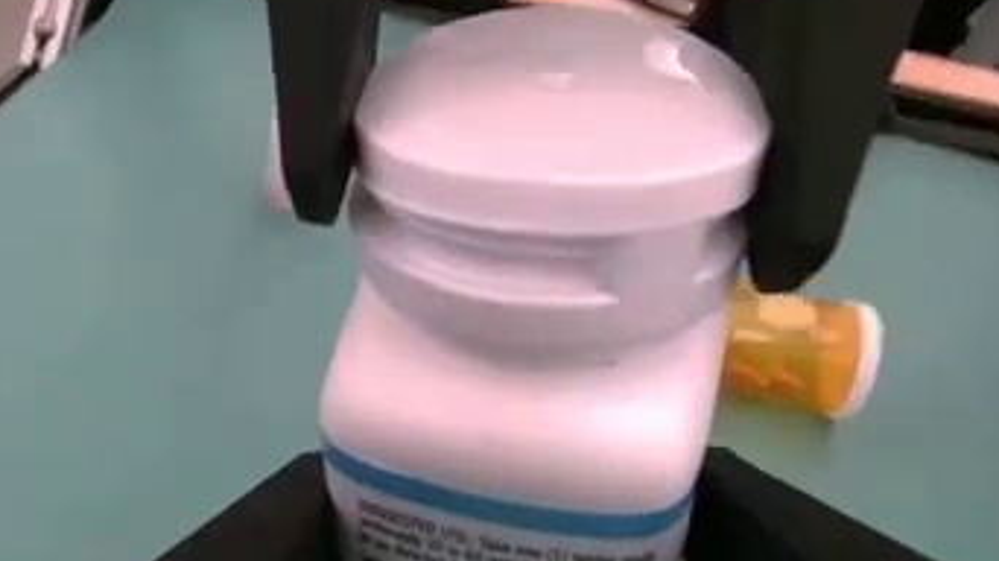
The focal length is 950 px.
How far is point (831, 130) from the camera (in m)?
0.09
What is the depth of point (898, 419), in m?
0.38
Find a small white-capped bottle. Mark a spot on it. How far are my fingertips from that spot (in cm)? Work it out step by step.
Where the fingertips would meet: at (505, 482), depth ≈ 10.9 cm
Small white-capped bottle: at (562, 127), depth ≈ 8.4 cm
Forward = object depth − fingertip depth = 8.4 − 10.9 = -2.5 cm
Right of the fingertips ≈ 0.3 cm
Down from the fingertips ≈ -3.6 cm
Straight-line distance = √(forward² + right² + down²) = √((-2.5)² + 0.3² + (-3.6)²) = 4.4 cm
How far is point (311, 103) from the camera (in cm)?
9.0
